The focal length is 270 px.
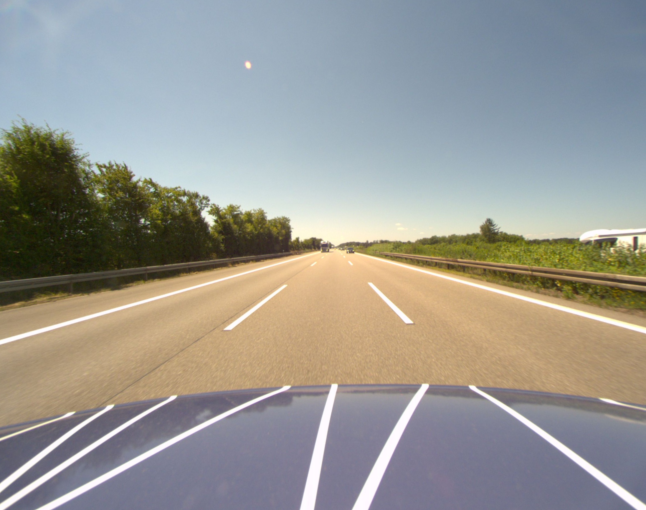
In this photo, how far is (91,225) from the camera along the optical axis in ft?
47.2

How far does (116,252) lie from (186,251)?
23.3ft

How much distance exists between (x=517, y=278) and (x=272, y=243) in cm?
4411

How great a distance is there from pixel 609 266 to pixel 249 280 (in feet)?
46.6

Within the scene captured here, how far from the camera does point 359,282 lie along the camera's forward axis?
12.4 metres

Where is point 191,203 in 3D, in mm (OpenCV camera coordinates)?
(-11968, -4757, 25040)

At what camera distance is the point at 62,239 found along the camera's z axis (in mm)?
13047

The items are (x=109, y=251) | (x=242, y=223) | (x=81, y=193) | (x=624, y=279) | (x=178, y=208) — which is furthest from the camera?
(x=242, y=223)

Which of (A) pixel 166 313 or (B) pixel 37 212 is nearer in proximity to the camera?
(A) pixel 166 313

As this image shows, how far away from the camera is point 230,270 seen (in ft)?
72.7

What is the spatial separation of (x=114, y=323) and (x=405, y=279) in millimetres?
10782

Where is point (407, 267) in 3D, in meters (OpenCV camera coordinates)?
(6.10, 0.93, 19.07)

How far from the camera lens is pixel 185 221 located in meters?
23.1

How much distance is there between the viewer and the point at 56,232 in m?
13.1

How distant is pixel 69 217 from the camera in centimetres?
1348

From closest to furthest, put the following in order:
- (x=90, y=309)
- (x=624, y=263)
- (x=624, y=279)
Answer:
(x=624, y=279)
(x=624, y=263)
(x=90, y=309)

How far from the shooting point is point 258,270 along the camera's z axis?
68.3ft

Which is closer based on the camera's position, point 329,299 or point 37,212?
point 329,299

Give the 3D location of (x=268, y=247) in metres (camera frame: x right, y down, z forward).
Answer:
(-9.94, -1.34, 50.24)

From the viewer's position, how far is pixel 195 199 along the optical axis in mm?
26160

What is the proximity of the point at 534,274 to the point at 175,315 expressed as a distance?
1083 centimetres

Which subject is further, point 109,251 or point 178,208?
point 178,208

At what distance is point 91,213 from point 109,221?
1.27 m
